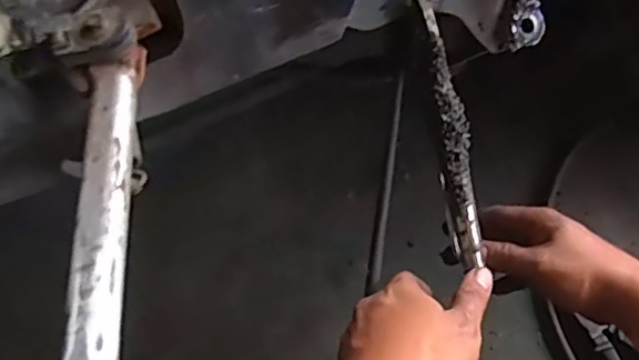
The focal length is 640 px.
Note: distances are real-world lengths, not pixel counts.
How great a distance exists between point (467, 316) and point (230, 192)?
1.332 ft

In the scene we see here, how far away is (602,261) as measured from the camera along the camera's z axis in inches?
16.38

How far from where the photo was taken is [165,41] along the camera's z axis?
44.4 centimetres

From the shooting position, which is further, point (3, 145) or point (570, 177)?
point (570, 177)

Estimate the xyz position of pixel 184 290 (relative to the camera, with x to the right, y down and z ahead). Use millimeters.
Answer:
(-133, 115, 708)

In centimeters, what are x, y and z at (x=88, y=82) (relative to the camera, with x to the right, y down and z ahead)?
(-13.0, -5.7, 40.9)

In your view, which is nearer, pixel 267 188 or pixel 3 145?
pixel 3 145

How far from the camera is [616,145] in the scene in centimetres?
67.6

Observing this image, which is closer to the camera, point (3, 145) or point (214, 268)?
point (3, 145)

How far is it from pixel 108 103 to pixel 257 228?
0.349 meters

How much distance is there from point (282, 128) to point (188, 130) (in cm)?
9.9

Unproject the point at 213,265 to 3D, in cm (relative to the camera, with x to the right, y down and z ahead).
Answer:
(-10.6, 9.0, 71.3)

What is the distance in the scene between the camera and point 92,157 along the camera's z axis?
37.5 cm

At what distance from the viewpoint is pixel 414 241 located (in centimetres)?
69.5

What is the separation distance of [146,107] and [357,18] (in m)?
0.151

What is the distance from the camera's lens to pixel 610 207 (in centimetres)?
67.9

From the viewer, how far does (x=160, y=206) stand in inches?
28.12

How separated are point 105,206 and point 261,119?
394mm

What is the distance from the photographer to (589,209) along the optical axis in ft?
2.255

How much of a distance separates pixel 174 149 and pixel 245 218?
0.104 m

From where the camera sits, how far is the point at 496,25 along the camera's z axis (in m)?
0.491
